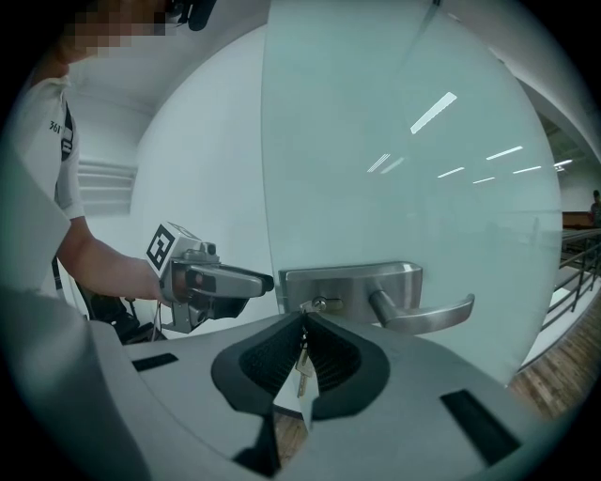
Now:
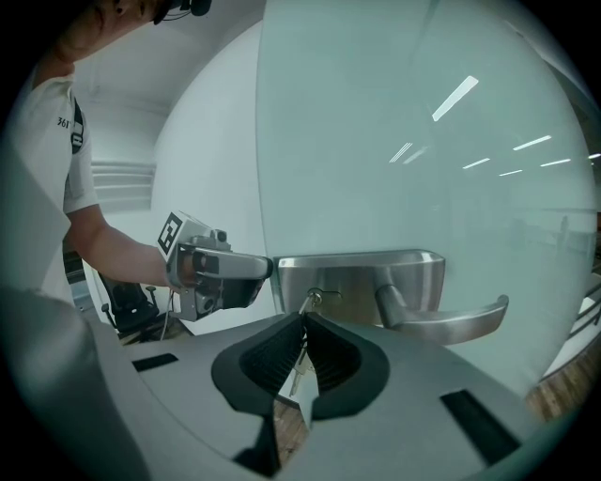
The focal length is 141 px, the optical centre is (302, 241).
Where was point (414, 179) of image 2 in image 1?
[398, 206]
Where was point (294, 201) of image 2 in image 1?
[298, 221]
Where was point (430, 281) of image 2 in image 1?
[411, 286]
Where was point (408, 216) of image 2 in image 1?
[392, 235]
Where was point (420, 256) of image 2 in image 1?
[402, 266]
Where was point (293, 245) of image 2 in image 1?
[296, 257]
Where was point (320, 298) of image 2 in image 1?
[325, 304]
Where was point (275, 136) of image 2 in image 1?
[281, 159]
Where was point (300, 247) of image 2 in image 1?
[302, 260]
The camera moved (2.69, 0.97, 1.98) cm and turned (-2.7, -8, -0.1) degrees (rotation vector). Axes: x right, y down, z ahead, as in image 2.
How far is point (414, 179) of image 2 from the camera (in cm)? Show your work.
Match in image 1: (398, 206)
Lens distortion: too large to triangulate
Depth by eye ≈ 10.3 cm
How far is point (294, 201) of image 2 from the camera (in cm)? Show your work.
Match in image 1: (298, 221)
Lens distortion: small
Corrected for the turn = (298, 221) rotated by (2.7, 8, 0.1) degrees = (318, 214)
Shift in x = 318 - 294 = 24 px
Pixels from centre = 318 - 302 = 16 px
Depth = (focal length × move right - pixels from centre × move ahead) / shift = (141 × 2.69 - 16 × 1.98) / 24 = (379.29 - 31.68) / 24 = 347.61 / 24 = 14.5 cm
